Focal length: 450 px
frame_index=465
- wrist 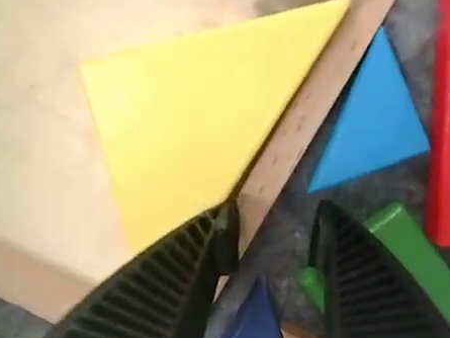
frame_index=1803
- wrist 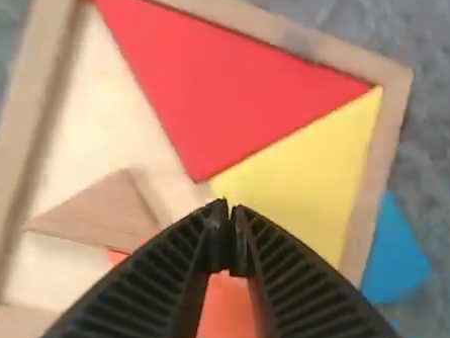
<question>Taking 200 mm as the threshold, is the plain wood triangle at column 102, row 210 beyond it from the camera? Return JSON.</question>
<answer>{"value": false}</answer>
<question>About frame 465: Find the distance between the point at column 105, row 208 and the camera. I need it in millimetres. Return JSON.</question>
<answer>{"value_mm": 129}</answer>
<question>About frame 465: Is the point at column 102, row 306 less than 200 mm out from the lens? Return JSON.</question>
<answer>{"value": true}</answer>
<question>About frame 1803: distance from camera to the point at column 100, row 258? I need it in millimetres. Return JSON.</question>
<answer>{"value_mm": 150}</answer>
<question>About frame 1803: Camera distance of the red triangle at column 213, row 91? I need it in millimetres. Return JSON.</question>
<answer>{"value_mm": 143}</answer>
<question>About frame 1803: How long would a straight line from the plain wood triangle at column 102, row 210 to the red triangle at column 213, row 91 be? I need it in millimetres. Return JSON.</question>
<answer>{"value_mm": 51}</answer>
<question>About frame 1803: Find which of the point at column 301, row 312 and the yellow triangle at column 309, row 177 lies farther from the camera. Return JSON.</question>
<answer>{"value": "yellow triangle at column 309, row 177"}</answer>
